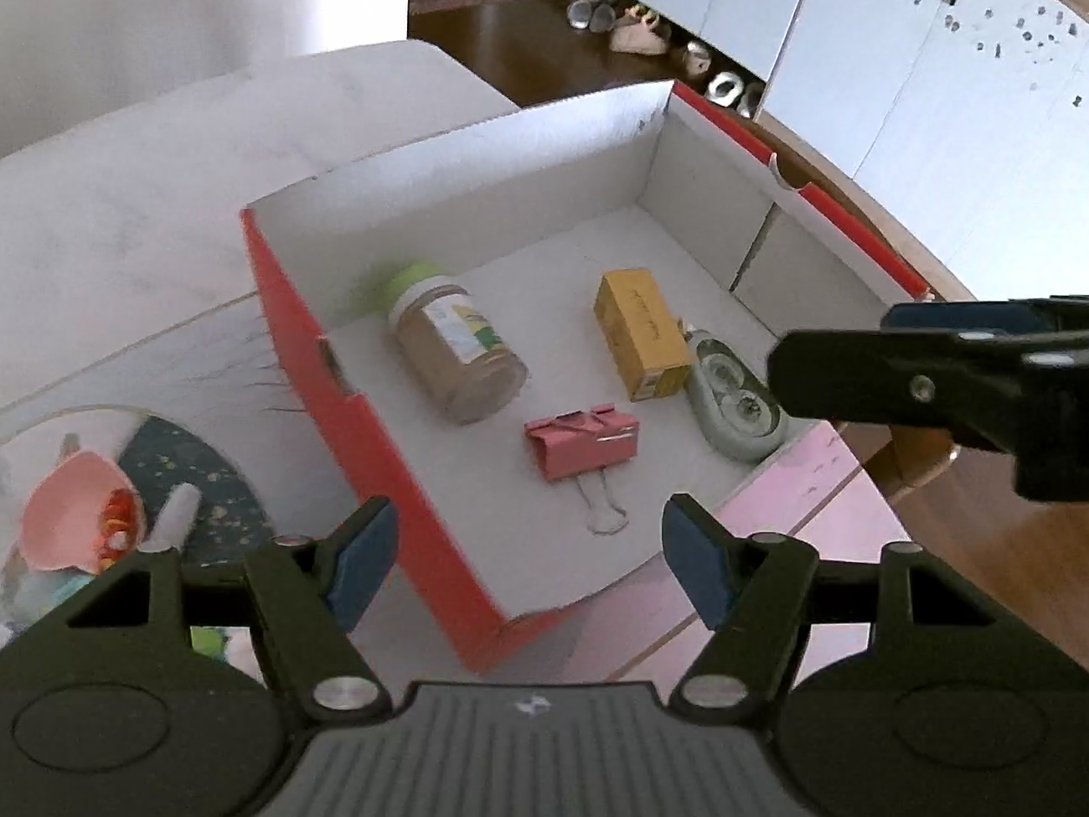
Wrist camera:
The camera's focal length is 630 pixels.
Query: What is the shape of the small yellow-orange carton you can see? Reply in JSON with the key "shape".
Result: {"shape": "rectangular box"}
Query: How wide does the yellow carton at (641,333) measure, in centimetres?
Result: I'd estimate 4.2 cm.
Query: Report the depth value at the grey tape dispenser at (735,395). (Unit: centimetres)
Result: It's about 34.7 cm away.
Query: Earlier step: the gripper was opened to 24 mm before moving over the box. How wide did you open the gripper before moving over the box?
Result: 24 mm
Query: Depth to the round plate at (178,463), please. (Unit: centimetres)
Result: Somewhere near 28.9 cm.
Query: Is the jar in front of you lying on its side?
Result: Yes, it is.
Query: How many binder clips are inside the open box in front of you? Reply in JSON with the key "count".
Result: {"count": 1}
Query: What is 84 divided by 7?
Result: It is 12.
